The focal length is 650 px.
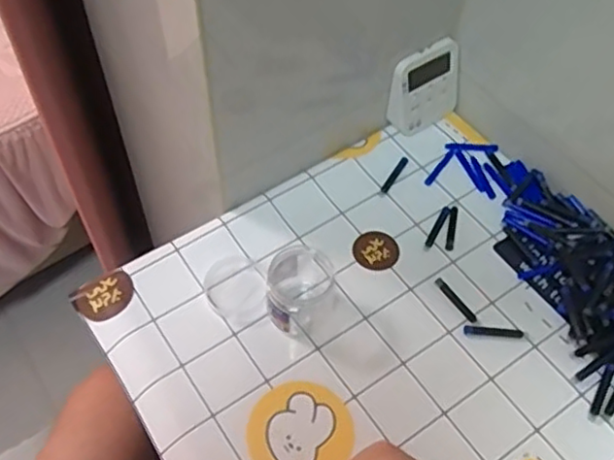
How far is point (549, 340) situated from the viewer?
534mm

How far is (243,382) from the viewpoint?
1.640 feet

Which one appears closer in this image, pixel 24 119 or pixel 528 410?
pixel 528 410

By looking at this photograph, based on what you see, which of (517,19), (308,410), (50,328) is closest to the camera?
(308,410)

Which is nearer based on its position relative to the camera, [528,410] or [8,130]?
[528,410]

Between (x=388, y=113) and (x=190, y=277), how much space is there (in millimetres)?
263

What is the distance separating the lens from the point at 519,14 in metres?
0.584

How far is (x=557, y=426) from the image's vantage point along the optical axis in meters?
0.496

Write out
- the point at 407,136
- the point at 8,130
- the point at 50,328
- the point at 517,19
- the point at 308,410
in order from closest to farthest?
1. the point at 308,410
2. the point at 517,19
3. the point at 407,136
4. the point at 8,130
5. the point at 50,328

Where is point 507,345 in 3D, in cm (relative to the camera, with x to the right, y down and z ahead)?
(16.2, 9.3, 53.2)

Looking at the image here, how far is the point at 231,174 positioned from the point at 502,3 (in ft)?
0.942

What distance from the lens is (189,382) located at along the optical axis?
501 mm

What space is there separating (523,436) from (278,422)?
0.183m

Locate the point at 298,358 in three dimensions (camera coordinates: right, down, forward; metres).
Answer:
(-0.007, 0.102, 0.516)

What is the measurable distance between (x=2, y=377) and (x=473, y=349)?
1.062 metres

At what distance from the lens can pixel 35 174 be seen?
1008 millimetres

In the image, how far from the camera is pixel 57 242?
1108 millimetres

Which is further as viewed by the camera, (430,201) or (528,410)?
(430,201)

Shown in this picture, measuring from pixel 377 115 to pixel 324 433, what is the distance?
322mm

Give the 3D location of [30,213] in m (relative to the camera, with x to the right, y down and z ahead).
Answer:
(-0.452, -0.026, 1.041)

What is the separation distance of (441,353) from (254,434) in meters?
0.163

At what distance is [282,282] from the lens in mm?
543

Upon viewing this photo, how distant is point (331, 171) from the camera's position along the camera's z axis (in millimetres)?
621
